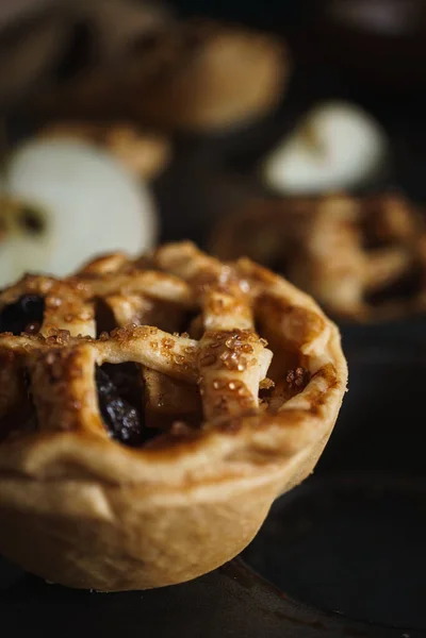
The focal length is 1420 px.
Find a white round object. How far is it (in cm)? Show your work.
Pixel: (328, 151)
Opposite edges: (264, 177), (381, 130)
Size in pixels = √((381 - 264)² + (177 - 130)²) = 126 px
Physical size ≈ 3.9 cm
Distance from the camera = focal length · physical size / size in pixels = 1420 · 3.9 / 126 = 44.0 cm
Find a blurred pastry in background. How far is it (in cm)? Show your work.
Pixel: (181, 79)
Opposite edges: (36, 100), (290, 66)
Size in pixels = √((290 - 36)² + (100 - 66)²) = 256 px
Physical size ≈ 8.4 cm
Distance from the camera = focal length · physical size / size in pixels = 1420 · 8.4 / 256 = 46.6 cm
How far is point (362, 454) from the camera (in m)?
0.31
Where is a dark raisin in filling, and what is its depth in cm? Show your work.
Pixel: (123, 403)
Opposite edges: (112, 364), (134, 446)
Size in pixels = √((134 - 112)² + (446 - 364)²) = 85 px
Physical size ≈ 1.5 cm
Distance from the camera = focal length · physical size / size in pixels = 1420 · 1.5 / 85 = 25.1 cm
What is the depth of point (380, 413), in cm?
31.0
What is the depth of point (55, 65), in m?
0.47
